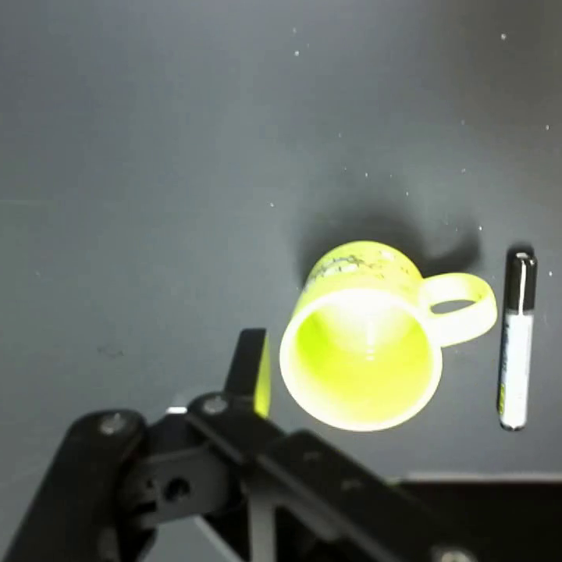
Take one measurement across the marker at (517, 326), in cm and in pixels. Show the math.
True size ≈ 13.1 cm
Opposite edges: (511, 430), (522, 245)
Apparent size = √((522 − 511)² + (430 − 245)²) = 185 px
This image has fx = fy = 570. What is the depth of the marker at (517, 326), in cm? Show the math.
Depth = focal length × true size ÷ apparent size = 570 × 13.1 ÷ 185 = 40.4 cm
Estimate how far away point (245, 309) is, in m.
0.409
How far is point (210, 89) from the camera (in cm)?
36.0
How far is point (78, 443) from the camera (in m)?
0.102
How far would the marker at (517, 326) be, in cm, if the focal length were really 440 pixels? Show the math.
Depth = focal length × true size ÷ apparent size = 440 × 13.1 ÷ 185 = 31.2 cm
